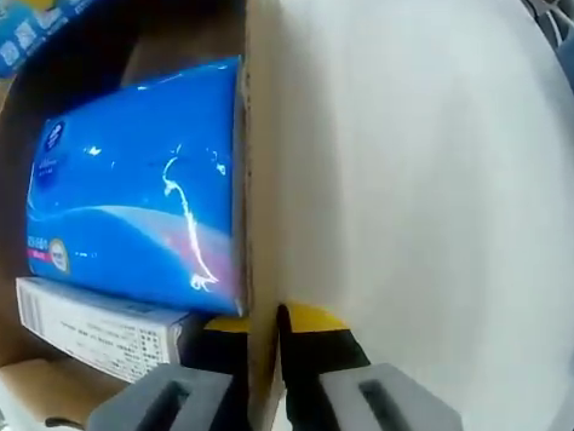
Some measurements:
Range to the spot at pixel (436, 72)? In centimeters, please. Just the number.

12.8

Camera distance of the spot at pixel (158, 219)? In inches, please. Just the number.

3.0

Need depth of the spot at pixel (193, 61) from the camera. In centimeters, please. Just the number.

15.0

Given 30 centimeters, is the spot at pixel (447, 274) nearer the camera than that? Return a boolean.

true

